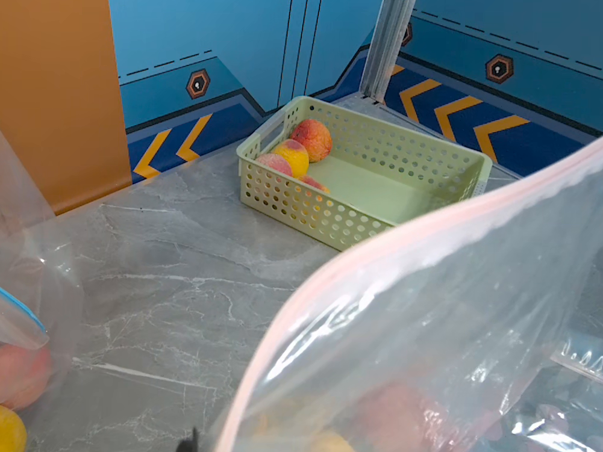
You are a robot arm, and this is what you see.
Can you tell me which is farther away, the green basket at (394, 129) or the point at (24, 153)? Use a full sentence.
=> Comparing how far the green basket at (394, 129) and the point at (24, 153) are from the camera, the farther is the green basket at (394, 129).
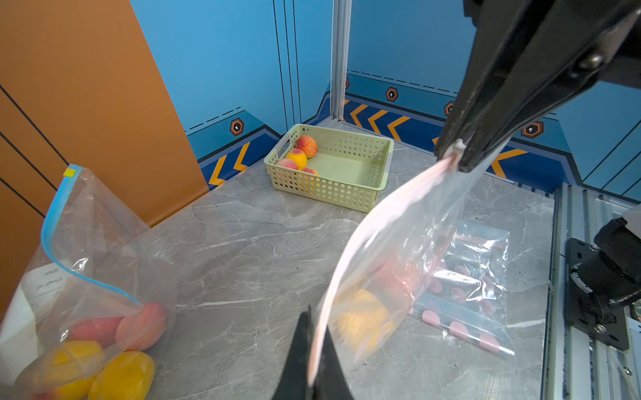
Can you tell me which is farther away, the green basket at (329, 194) or the blue-zippered bag at (103, 243)? Use a full sentence.
=> Comparing how far the green basket at (329, 194) and the blue-zippered bag at (103, 243) are from the camera, the farther is the green basket.
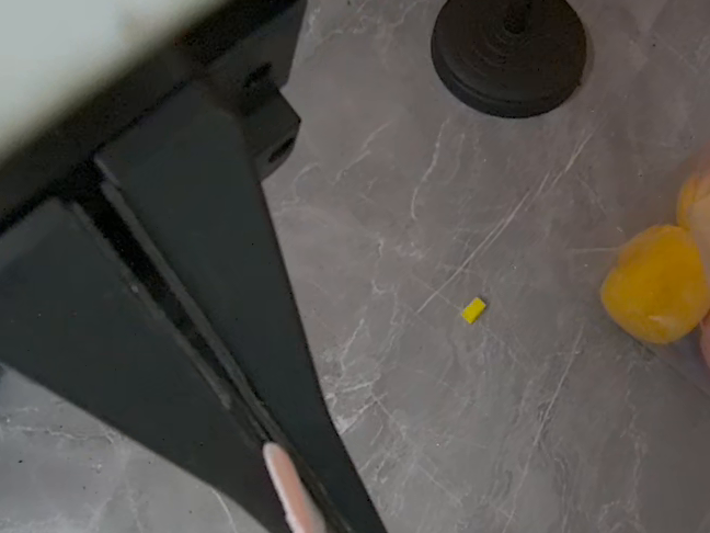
Can you tell me which is farther away, the point at (145, 145) or the point at (689, 115)? Use a full sentence.
=> Comparing how far the point at (145, 145) and the point at (689, 115) are from the camera, the farther is the point at (689, 115).
